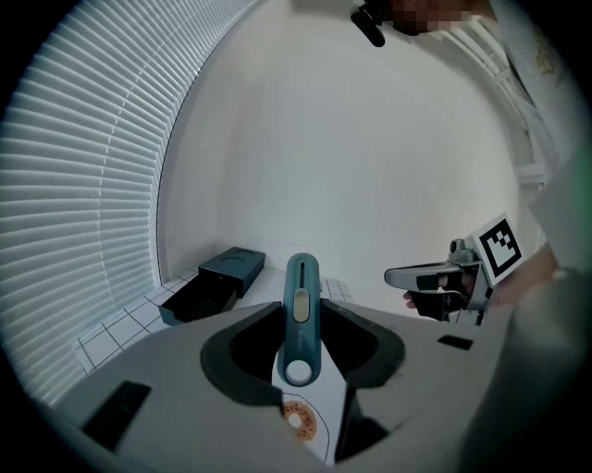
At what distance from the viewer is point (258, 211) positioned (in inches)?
21.82

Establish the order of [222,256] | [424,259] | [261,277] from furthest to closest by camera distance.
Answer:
[424,259]
[261,277]
[222,256]

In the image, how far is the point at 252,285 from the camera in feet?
1.429

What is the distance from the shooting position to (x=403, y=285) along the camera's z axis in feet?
0.527

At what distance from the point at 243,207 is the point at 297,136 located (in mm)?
372

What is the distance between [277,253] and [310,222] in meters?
0.187

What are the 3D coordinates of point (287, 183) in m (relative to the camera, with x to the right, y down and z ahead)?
(-0.038, -0.209, 0.536)

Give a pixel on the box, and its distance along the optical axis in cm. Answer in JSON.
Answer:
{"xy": [215, 279], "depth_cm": 34.9}

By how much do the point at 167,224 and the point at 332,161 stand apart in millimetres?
615

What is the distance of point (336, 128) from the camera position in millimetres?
495

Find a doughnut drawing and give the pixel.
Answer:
(298, 420)

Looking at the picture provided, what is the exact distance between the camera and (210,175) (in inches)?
17.97

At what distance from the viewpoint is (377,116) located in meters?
0.476

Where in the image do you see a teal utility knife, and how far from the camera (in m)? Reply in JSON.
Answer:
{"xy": [302, 319], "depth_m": 0.093}

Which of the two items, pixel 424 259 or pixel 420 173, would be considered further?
pixel 424 259

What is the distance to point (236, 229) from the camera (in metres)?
0.566

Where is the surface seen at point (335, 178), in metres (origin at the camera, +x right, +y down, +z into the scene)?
(0.155, -0.230, 0.528)

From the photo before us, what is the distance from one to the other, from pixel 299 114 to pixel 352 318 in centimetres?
70.9

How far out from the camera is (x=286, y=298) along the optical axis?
0.336ft

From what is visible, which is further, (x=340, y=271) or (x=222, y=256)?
(x=340, y=271)
